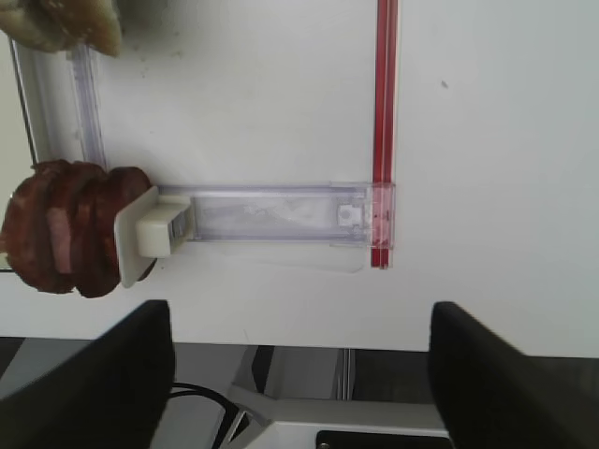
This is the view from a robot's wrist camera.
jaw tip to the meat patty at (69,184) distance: 6.2 in
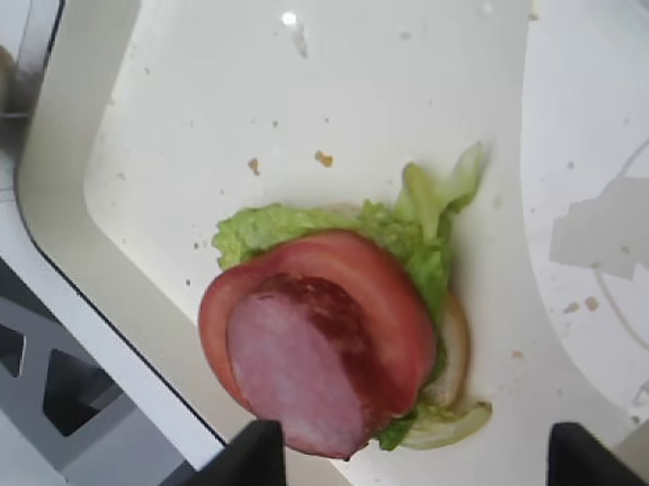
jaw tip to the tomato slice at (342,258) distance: 3.4 in
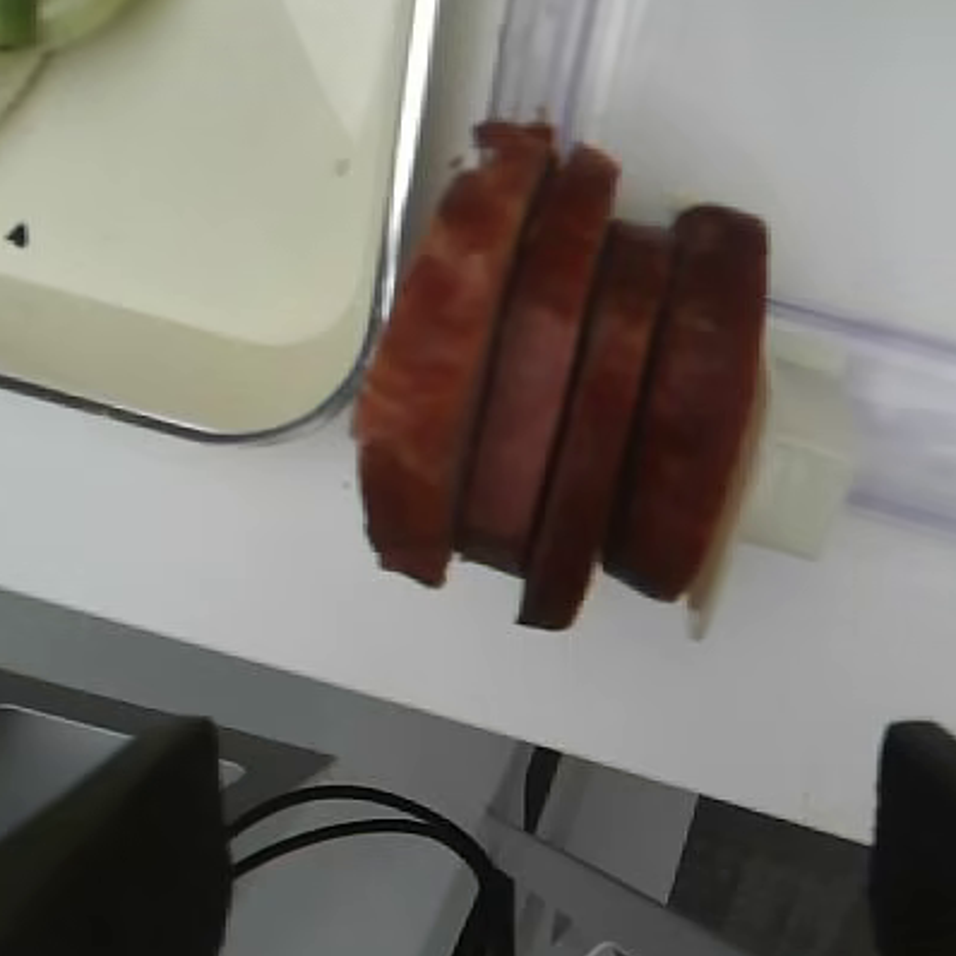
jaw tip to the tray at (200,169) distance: 5.5 in
